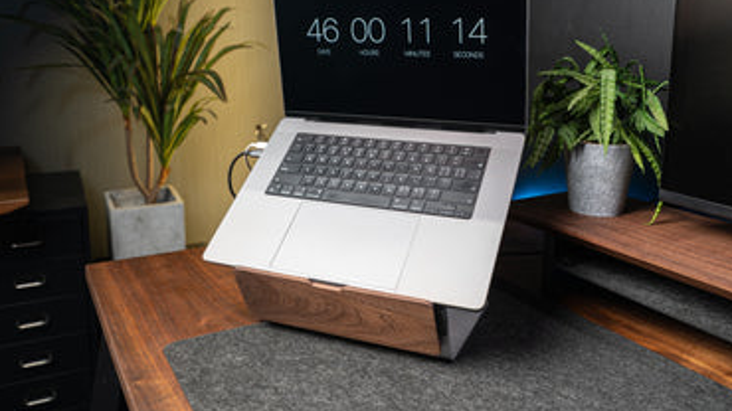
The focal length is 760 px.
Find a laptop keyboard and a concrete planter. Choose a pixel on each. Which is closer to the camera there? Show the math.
Laptop keyboard: pixel (382, 174), depth ≈ 93.2 cm
Concrete planter: pixel (145, 222), depth ≈ 195.4 cm
Depths: 93.2 < 195.4
Closer to the camera: laptop keyboard
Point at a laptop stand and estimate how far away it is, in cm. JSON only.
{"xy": [357, 313], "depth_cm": 82.3}
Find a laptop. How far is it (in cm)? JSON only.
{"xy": [390, 117], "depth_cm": 100.7}
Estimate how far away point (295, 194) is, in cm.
93.6
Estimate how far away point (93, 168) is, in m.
2.175
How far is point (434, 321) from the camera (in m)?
0.787
